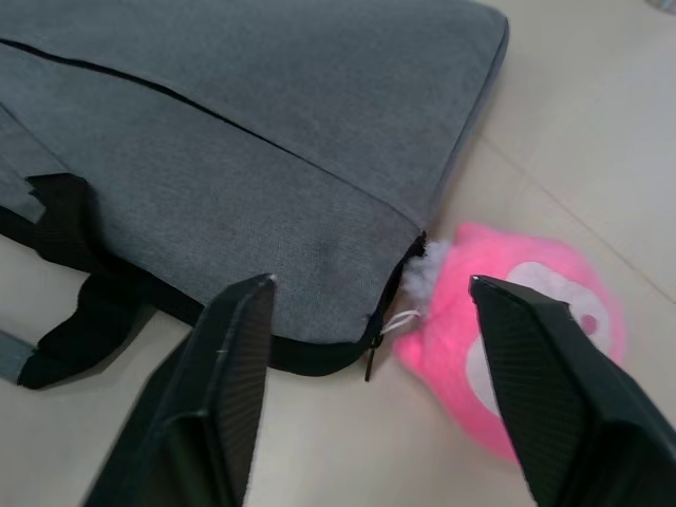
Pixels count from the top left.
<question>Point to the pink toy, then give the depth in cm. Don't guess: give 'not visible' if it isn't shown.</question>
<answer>x=452, y=325, 17.8 cm</answer>
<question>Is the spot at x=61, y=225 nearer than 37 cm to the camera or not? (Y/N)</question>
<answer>Y</answer>
